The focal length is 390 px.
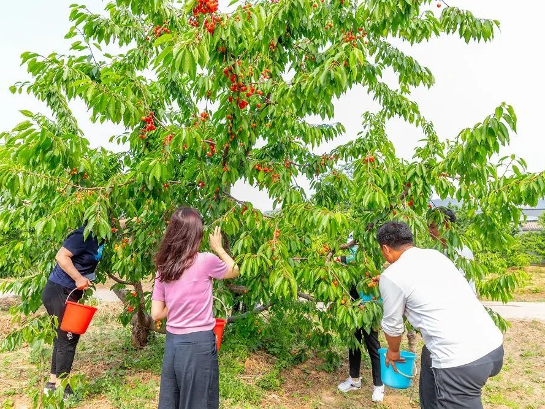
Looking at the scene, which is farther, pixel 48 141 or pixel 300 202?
pixel 300 202

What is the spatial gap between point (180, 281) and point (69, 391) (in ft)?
7.02

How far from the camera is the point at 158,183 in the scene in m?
3.29

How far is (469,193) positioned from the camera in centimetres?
327

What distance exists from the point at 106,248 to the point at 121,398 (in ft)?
4.48

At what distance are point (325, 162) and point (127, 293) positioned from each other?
259cm

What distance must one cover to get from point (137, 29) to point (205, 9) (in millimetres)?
2089

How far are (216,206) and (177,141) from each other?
0.77 meters

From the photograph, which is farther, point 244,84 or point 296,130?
point 296,130

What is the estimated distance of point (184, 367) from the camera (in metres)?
2.10

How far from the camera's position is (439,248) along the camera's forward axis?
314 cm

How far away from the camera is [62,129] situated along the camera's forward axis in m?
3.30

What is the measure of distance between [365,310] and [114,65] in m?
3.42

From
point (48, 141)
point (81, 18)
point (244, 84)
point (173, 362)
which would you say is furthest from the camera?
point (81, 18)

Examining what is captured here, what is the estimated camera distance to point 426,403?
2.37 meters

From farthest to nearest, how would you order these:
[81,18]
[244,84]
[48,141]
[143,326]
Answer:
[143,326], [81,18], [244,84], [48,141]

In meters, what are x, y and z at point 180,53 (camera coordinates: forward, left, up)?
(2.10, 0.50, 0.82)

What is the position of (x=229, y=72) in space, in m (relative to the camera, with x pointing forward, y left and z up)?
(2.95, 0.33, 1.01)

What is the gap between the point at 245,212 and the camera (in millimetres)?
3244

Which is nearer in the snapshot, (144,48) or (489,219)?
(489,219)

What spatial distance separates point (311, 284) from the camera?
3.08 metres

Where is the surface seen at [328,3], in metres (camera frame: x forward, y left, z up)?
(3.25, -0.47, 1.68)

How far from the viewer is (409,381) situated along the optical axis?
2.64 metres
